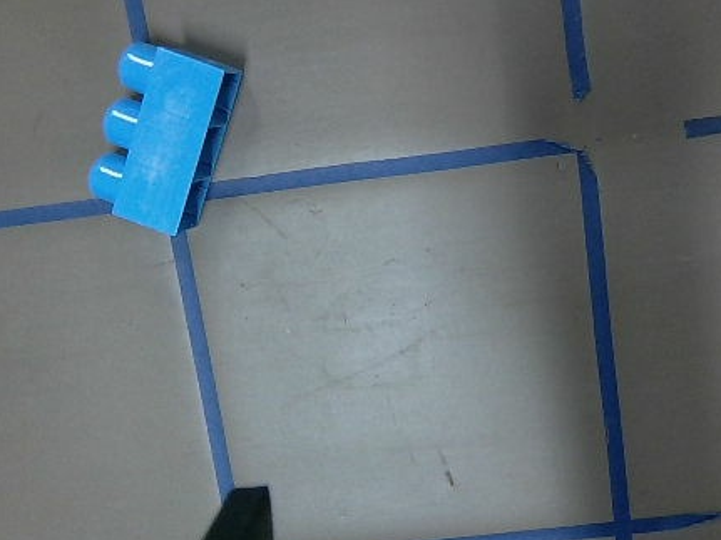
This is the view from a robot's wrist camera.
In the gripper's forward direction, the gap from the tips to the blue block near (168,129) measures 0.26 metres.
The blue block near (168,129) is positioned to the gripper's left.
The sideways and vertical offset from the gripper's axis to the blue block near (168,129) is 0.16 metres left and 0.07 metres up.
